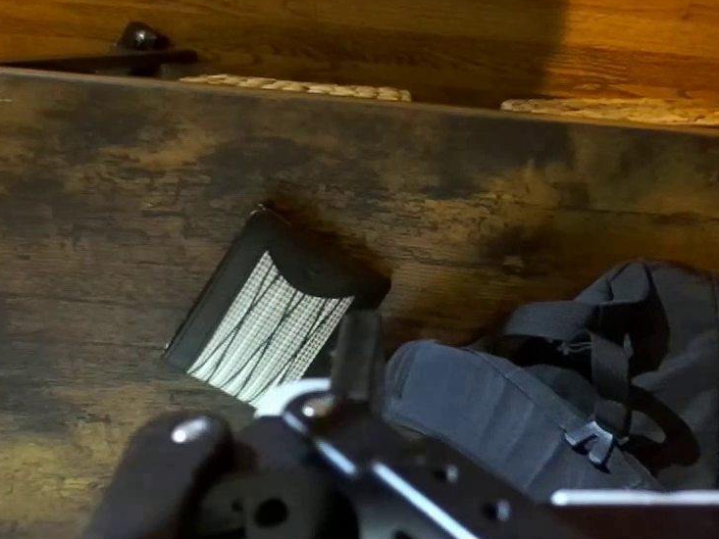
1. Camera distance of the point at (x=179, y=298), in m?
roughly 0.45 m
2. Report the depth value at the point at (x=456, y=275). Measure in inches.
roughly 17 in
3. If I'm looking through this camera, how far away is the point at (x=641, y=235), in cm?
roughly 42 cm
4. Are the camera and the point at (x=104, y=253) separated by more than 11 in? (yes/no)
yes
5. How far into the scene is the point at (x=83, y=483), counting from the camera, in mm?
roughly 494 mm
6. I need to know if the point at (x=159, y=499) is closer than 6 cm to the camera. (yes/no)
no
